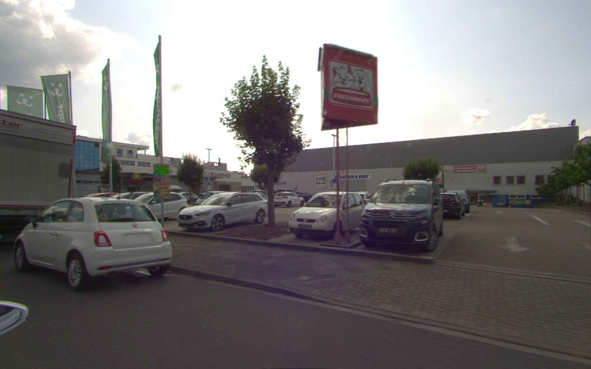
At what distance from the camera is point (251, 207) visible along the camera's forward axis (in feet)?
44.5

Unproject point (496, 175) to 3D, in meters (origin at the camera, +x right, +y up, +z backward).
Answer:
(35.19, 2.56, -53.09)

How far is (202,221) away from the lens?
1141cm

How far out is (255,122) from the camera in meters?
10.9

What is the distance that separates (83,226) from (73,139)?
19.0 ft

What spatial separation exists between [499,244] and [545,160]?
54313 millimetres

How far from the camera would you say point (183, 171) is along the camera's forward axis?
37.2m

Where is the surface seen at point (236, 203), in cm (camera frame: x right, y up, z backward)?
(-250, -55, -1274)

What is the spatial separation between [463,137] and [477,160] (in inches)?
192

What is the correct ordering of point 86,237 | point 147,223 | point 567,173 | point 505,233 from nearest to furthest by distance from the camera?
point 86,237 < point 147,223 < point 505,233 < point 567,173

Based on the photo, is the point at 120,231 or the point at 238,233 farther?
the point at 238,233

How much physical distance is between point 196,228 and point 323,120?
738cm

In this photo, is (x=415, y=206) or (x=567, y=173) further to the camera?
(x=567, y=173)

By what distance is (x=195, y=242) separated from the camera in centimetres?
938

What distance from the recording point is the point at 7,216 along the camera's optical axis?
32.6 feet

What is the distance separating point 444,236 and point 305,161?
64036 mm

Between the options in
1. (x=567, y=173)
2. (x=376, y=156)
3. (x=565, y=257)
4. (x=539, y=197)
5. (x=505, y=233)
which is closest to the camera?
(x=565, y=257)

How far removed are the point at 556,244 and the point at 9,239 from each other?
17.2m

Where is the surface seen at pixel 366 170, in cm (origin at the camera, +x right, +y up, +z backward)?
(1530, 414, -6554)

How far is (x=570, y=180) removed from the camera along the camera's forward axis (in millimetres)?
31062

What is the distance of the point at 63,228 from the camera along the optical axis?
5.30 meters

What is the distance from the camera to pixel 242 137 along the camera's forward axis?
501 inches

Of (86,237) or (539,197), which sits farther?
(539,197)
